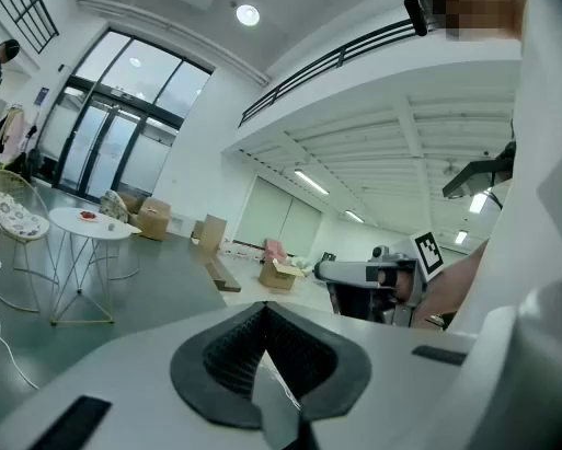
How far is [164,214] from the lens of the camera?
2748 millimetres

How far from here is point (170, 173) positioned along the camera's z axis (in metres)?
3.29

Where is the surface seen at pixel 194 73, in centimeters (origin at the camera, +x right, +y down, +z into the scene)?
(-225.0, -415.3, 314.8)

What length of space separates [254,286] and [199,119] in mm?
4176

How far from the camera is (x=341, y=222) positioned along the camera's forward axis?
279.38 inches

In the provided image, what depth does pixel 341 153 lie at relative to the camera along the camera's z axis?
2.72m

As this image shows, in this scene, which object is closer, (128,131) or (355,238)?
(128,131)

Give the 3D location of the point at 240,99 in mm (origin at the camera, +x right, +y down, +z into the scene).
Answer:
(-1059, -3531, 3839)

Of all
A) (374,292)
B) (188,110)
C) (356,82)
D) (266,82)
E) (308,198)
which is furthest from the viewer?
(308,198)

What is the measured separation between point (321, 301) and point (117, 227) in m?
4.15

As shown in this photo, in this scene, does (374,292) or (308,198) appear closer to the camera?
(374,292)

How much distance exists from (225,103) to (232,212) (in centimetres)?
305.2

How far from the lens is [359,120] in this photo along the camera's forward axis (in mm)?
1812

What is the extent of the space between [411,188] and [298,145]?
7.640 ft

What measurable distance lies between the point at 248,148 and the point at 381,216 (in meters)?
4.58

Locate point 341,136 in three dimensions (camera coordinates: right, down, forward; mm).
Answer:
(925, -1320, 2260)

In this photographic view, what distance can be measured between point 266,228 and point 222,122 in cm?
347.2

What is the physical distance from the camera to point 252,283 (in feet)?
11.15

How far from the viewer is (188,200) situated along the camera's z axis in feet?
12.13

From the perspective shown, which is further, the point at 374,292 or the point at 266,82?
the point at 266,82

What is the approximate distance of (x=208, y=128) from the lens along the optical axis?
3.57 metres

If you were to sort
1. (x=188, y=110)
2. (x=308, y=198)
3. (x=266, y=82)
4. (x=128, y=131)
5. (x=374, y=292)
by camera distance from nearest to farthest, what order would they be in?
(x=374, y=292) → (x=128, y=131) → (x=188, y=110) → (x=266, y=82) → (x=308, y=198)

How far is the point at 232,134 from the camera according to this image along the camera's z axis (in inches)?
146.18
